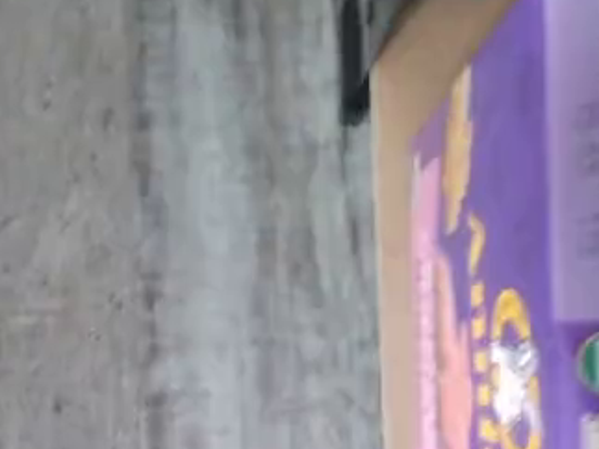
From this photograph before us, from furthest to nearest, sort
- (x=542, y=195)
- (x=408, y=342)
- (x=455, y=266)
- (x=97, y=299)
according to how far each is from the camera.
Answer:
(x=97, y=299) → (x=408, y=342) → (x=455, y=266) → (x=542, y=195)

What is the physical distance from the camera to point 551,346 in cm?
17.8

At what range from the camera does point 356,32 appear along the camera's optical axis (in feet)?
1.385

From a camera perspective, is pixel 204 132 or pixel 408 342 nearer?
pixel 408 342

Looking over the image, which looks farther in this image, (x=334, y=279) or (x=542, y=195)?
(x=334, y=279)

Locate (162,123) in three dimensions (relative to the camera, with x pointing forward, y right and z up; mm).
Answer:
(448, -55, 41)

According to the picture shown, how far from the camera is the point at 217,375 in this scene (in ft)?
1.442

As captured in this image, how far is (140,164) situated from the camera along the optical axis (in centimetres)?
44.6

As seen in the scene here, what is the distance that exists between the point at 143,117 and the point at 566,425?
30.2 centimetres

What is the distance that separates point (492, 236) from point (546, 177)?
0.135 ft

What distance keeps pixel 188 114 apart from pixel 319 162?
57 mm

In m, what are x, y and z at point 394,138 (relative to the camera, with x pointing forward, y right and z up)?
(0.378, 0.032, 0.029)

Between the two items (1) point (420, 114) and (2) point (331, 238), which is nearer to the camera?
(1) point (420, 114)

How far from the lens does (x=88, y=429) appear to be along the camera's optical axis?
434 millimetres

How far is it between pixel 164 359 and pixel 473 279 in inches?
8.85

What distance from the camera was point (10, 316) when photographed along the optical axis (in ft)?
1.433

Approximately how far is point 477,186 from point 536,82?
5.0 centimetres

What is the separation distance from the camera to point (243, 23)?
0.454m

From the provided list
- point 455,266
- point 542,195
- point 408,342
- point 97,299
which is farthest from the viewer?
point 97,299

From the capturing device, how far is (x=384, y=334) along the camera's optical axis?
0.375 metres

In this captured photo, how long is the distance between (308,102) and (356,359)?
0.105m

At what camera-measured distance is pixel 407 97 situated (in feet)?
1.241

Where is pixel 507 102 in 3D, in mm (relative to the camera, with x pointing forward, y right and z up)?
(207, 38, 22)
